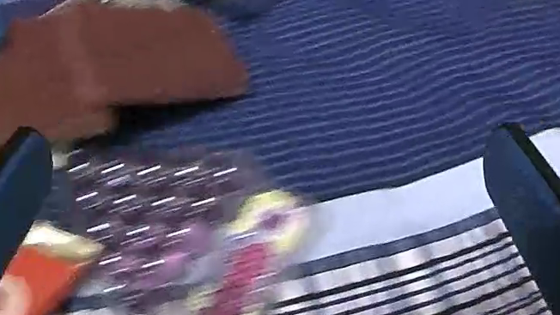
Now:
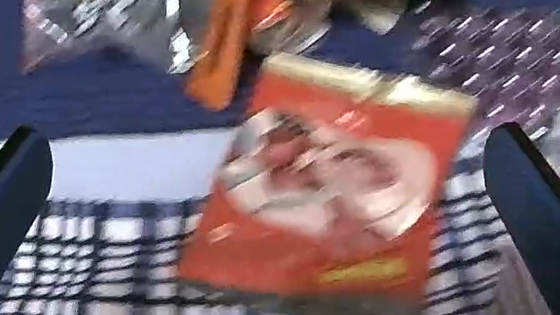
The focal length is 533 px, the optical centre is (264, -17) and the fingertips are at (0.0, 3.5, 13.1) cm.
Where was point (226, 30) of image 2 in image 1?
out of view
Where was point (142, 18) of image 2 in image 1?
out of view
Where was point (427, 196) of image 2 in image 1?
out of view
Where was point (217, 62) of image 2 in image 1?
out of view
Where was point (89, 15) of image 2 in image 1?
out of view
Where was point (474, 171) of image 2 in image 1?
[97, 308]
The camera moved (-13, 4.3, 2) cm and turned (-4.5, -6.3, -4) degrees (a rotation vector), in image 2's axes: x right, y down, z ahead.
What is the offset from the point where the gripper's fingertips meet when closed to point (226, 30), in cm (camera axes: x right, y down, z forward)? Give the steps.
Same point in image 1: out of view, so can't triangulate
Depth by eye ≈ 19.6 cm
Right of the camera = (x − centre x) × depth ÷ focal length = (226 − 264) × 19.6 ÷ 533 = -1.4 cm
Down from the camera = (y − centre y) × depth ÷ focal length = (30 − (-17)) × 19.6 ÷ 533 = 1.7 cm
From the fingertips = (right, down, depth) − fingertips = (-1.4, 1.7, 19.6) − (0.0, 3.5, 13.1) = (-1.4, -1.8, 6.5) cm
If I closed now, would that point be between the fingertips? no
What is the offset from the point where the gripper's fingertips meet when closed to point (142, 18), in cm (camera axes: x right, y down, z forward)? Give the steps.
Same point in image 1: out of view, so can't triangulate
Depth by eye ≈ 19.6 cm
Right of the camera = (x − centre x) × depth ÷ focal length = (142 − 264) × 19.6 ÷ 533 = -4.5 cm
Down from the camera = (y − centre y) × depth ÷ focal length = (18 − (-17)) × 19.6 ÷ 533 = 1.3 cm
From the fingertips = (right, down, depth) − fingertips = (-4.5, 1.3, 19.6) − (0.0, 3.5, 13.1) = (-4.5, -2.2, 6.5) cm
If I closed now, would that point be between the fingertips? no
